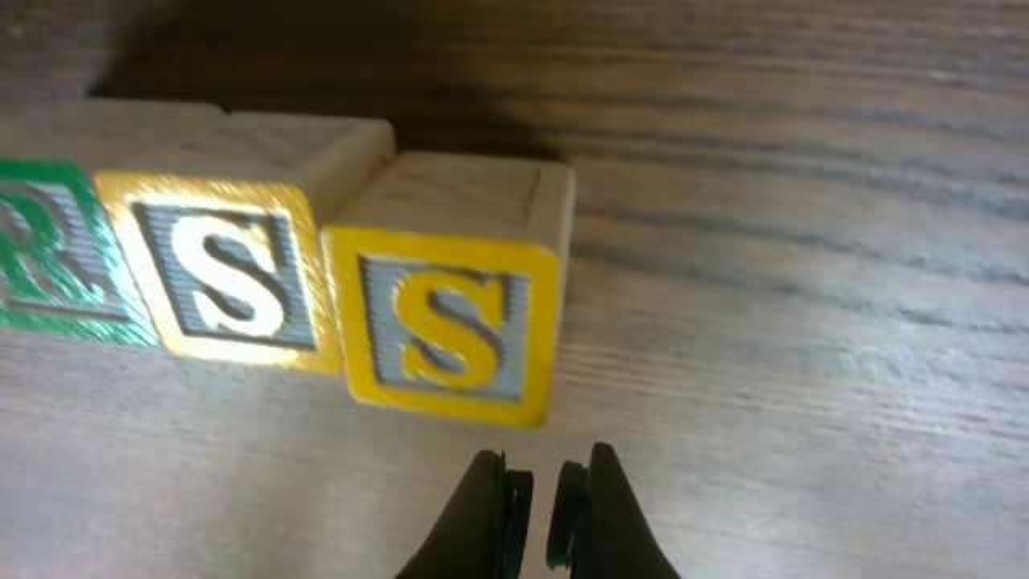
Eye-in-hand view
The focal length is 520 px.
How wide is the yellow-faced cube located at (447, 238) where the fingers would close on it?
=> 3.0 cm
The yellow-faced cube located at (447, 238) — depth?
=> 6.3 cm
